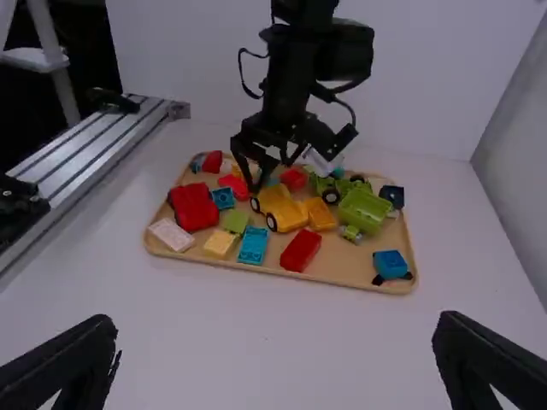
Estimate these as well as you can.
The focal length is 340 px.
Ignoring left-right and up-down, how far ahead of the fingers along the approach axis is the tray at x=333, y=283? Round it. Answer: ~28 centimeters.
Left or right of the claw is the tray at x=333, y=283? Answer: Right.
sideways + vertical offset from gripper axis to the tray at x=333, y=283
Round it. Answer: 7 centimeters right / 20 centimeters down.
